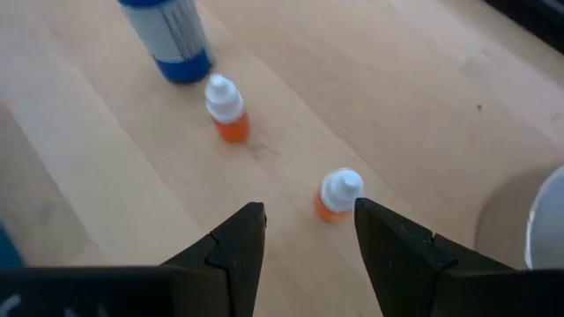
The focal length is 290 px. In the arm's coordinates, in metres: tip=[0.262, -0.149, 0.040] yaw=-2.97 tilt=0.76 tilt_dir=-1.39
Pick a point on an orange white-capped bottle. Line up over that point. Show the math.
Orange white-capped bottle: pixel (335, 195)
Spot straight below the gripper: (303, 228)
Gap right in the picture ≈ 0.012 m
Gap up in the picture ≈ 0.008 m
Picture right, in the arm's axes = (cos(yaw), sin(yaw)) = (cos(-2.97), sin(-2.97)) = (-0.985, -0.171)
Picture up, in the arm's axes = (-sin(yaw), cos(yaw)) = (0.171, -0.985)
Move = gap right * picture right + gap up * picture up = 0.012 * (-0.985, -0.171) + 0.008 * (0.171, -0.985) = (-0.010, -0.010) m
Goal = tip + move = (0.262, -0.149) + (-0.010, -0.010) = (0.252, -0.159) m
Length of the move = sqrt((-0.010)^2 + (-0.010)^2) = 0.014 m
Lined up already (within 0.02 m)? 0.014 < 0.02, so yes
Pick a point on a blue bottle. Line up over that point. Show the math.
Blue bottle: pixel (172, 40)
Spot straight below the gripper: (303, 228)
Gap right in the picture ≈ -0.069 m
Gap up in the picture ≈ 0.091 m
Picture right, in the arm's axes = (cos(yaw), sin(yaw)) = (cos(-2.97), sin(-2.97)) = (-0.985, -0.171)
Picture up, in the arm's axes = (-sin(yaw), cos(yaw)) = (0.171, -0.985)
Move = gap right * picture right + gap up * picture up = -0.069 * (-0.985, -0.171) + 0.091 * (0.171, -0.985) = (0.084, -0.078) m
Goal = tip + move = (0.262, -0.149) + (0.084, -0.078) = (0.346, -0.227) m
Length of the move = sqrt(0.084^2 + (-0.078)^2) = 0.115 m
Lined up already (within 0.02 m)? 0.115 >= 0.02, so no
